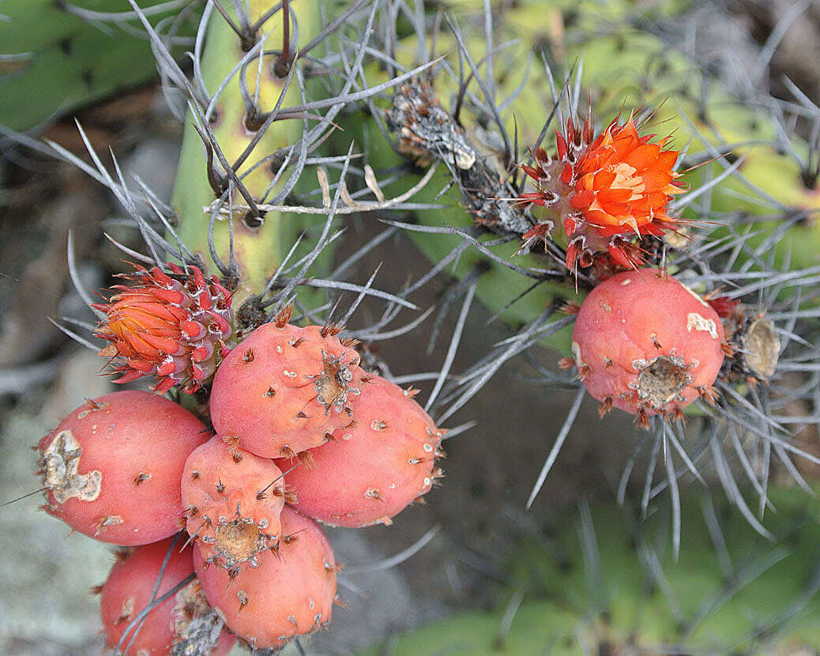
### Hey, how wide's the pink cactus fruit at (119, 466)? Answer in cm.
That'd be about 4 cm.

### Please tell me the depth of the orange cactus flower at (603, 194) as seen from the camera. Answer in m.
The camera is 0.26 m from the orange cactus flower at (603, 194).

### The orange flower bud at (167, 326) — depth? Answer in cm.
25 cm.

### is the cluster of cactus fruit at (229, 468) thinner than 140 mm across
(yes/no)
Yes

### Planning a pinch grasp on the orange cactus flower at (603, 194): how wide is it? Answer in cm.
I'd say 4 cm.

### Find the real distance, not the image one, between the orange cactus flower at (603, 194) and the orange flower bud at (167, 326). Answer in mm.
About 105 mm.

